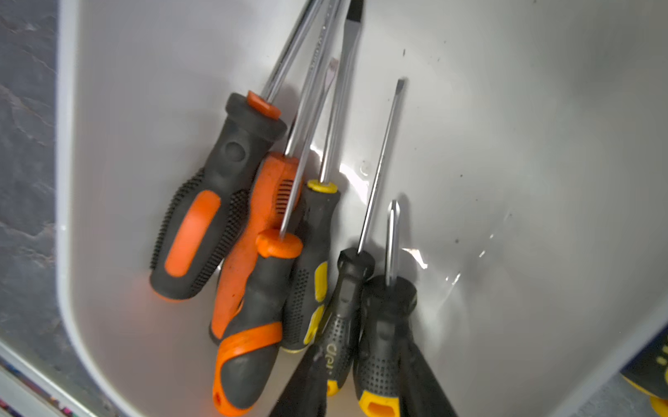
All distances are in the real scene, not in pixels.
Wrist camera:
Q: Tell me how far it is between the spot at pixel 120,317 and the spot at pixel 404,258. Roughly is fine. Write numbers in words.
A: thirteen centimetres
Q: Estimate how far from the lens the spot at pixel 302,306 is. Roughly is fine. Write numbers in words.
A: fourteen centimetres
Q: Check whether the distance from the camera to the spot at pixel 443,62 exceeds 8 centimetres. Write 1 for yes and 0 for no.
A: 1
